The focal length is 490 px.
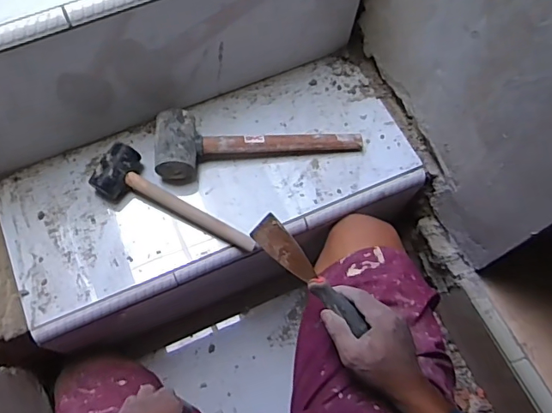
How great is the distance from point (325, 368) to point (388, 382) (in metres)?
0.102

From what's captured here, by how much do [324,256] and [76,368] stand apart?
0.407m

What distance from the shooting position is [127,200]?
2.262 ft

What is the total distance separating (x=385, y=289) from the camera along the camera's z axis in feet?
2.048

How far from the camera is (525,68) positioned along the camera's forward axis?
52.6 centimetres

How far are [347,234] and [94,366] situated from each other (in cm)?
41.6

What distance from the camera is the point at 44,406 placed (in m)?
0.703

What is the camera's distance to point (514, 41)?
525 millimetres

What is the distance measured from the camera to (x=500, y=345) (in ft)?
2.430

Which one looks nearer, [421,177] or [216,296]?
[421,177]

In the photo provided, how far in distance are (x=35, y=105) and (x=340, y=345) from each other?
1.862ft

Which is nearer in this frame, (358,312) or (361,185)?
(358,312)

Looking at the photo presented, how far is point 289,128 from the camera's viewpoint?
29.48 inches

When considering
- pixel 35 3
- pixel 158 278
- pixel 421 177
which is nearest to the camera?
pixel 35 3

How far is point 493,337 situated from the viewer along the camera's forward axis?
29.39 inches

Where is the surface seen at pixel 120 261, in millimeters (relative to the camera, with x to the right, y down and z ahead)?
(-213, 76, 655)

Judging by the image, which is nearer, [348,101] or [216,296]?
[348,101]

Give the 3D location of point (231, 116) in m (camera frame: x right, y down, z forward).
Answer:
(-0.070, -0.139, 0.755)

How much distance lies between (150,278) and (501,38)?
0.509 m

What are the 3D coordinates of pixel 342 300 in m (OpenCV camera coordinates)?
(0.077, 0.109, 0.570)

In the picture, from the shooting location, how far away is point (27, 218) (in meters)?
0.670

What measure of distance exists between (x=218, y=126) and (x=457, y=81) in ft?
1.107

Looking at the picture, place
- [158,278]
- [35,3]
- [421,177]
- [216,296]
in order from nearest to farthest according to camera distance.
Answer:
1. [35,3]
2. [158,278]
3. [421,177]
4. [216,296]
